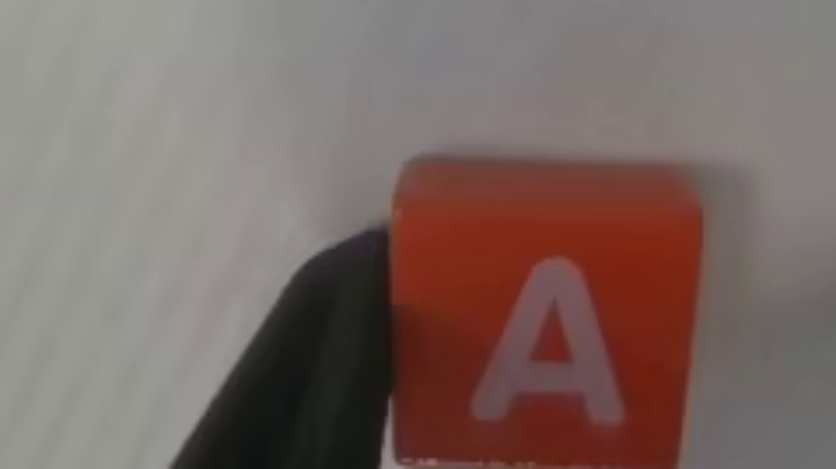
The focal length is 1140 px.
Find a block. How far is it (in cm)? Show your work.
Position in the image: (540, 246)
Edges: (539, 468), (549, 164)
Size in pixels = √((549 - 539)² + (468 - 164)²) = 304 px
Physical size ≈ 3.1 cm
Depth = focal length × physical size / size in pixels = 1140 × 3.1 / 304 = 11.6 cm
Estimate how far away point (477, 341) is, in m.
0.113
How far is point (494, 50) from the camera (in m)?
0.118
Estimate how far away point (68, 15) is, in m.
0.115
